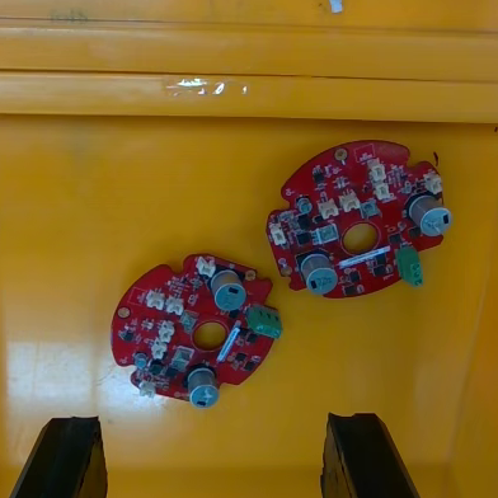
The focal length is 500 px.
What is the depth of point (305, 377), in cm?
29.7
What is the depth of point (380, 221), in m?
0.258
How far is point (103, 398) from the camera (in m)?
0.298
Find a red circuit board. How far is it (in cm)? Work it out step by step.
Pixel: (351, 184)
Edge pixels: (269, 242), (441, 195)
Span in the image = √((441 − 269)² + (242 − 195)²) = 178 px
Real span ≈ 8.9 cm
Depth = focal length × real span / span in the image = 500 × 8.9 / 178 = 25.0 cm
